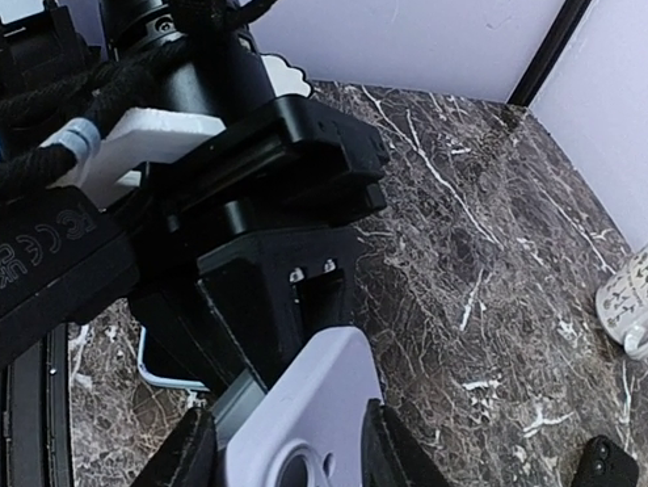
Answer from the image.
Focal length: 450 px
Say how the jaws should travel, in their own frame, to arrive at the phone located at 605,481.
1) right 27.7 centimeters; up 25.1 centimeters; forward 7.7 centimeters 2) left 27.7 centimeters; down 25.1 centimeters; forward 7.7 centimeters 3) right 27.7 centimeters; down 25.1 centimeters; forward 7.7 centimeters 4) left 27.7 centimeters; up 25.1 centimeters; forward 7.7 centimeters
3) right 27.7 centimeters; down 25.1 centimeters; forward 7.7 centimeters
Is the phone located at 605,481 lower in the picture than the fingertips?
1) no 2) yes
2) yes
